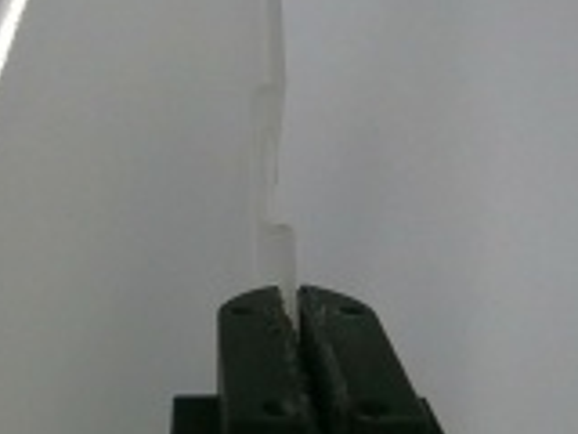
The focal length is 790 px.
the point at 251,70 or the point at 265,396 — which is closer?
the point at 265,396

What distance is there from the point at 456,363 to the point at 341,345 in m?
0.080

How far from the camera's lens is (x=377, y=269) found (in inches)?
6.86

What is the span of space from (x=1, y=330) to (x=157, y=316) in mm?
37

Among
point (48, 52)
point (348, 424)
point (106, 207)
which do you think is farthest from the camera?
point (48, 52)

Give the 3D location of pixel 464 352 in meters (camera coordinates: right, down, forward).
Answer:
(0.036, 0.028, 0.164)

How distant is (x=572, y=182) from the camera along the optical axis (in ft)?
0.595

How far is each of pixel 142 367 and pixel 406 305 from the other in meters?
0.059

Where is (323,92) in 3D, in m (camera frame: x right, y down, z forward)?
(0.008, -0.030, 0.199)

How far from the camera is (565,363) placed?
16.1cm

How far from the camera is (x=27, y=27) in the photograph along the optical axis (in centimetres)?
21.7

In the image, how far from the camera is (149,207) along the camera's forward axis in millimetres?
188

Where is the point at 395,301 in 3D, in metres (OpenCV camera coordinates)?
(0.023, 0.019, 0.170)

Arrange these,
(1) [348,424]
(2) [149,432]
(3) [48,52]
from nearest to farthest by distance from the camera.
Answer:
(1) [348,424] < (2) [149,432] < (3) [48,52]

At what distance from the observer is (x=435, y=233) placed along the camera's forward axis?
0.583 ft

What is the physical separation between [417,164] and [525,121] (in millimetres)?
27

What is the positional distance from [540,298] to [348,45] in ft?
0.263

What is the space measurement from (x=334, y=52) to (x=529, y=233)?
0.221ft

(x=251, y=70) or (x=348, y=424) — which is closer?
(x=348, y=424)

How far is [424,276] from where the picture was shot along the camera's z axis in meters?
0.173

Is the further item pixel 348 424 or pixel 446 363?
pixel 446 363

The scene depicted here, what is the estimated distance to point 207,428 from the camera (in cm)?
8.6

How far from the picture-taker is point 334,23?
0.210m
